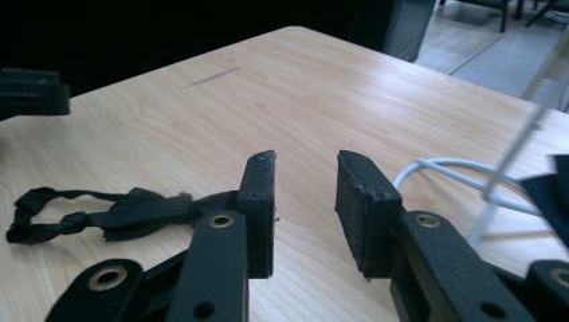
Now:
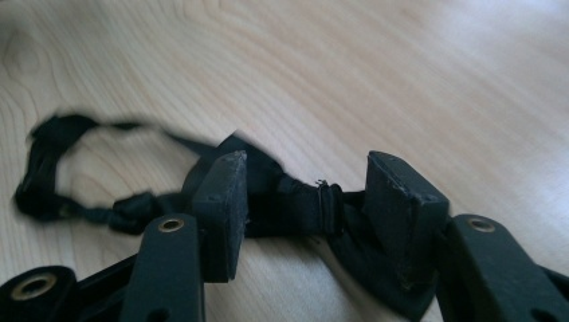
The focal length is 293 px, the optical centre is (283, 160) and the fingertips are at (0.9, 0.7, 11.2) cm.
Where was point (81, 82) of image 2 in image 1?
[47, 169]
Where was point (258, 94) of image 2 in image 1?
[160, 162]
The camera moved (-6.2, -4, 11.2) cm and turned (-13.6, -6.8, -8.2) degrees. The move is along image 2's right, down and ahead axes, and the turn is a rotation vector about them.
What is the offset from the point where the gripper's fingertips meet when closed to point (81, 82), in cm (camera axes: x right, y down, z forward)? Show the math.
Same point in image 1: (47, 169)
Lens distortion: small, but the shift is too small to rely on once the turn is undone
Estimated depth ≈ 15.7 cm
Right of the camera ≈ -11.0 cm
Down from the camera ≈ -4.2 cm
Offset = (right, down, depth) - fingertips = (-11.0, -4.2, 15.7) - (0.9, 0.7, 11.2) = (-11.9, -4.9, 4.5) cm
Between the fingers? no
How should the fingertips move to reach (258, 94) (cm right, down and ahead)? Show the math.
Same point in image 1: (160, 162)
Lens distortion: small
Corrected for the turn = (160, 162) rotated by (13.6, 6.8, 8.2) degrees = (202, 78)
Disparity in x = 202 - 258 = -56 px
Pixels from centre = 202 - 283 = -81 px
Depth = (focal length · move right - pixels from centre · move ahead) / disparity = (293 · (-6.2) - (-81) · 11.2) / (-56) = (-1816.6 - (-907.2)) / (-56) = -909.4 / (-56) = 16.2 cm
Right of the camera = (x - centre x) · depth / focal length = (258 - 283) · 16.2 / 293 = -1.4 cm
Down from the camera = (y - centre y) · depth / focal length = (94 - 160) · 16.2 / 293 = -3.6 cm
Offset = (right, down, depth) - fingertips = (-1.4, -3.6, 16.2) - (0.9, 0.7, 11.2) = (-2.3, -4.3, 5.0) cm
Between the fingers? no
